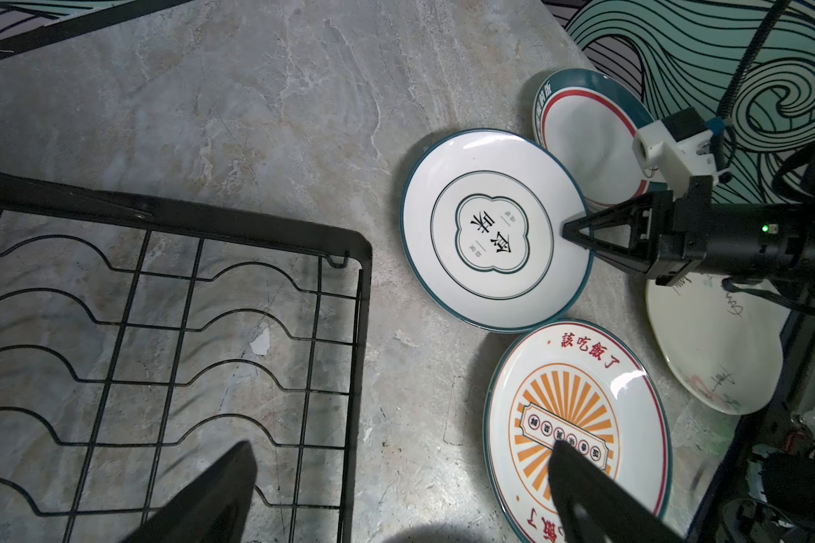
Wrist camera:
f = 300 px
Q1. Should the TCP slide left or right to align with the dish rack located at x=131, y=291? Format: JSON
A1. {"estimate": "left"}

Q2. if the hand moves 60 millimeters straight ahead, does it still fall short of the dish rack located at x=131, y=291
Format: JSON
A2. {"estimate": true}

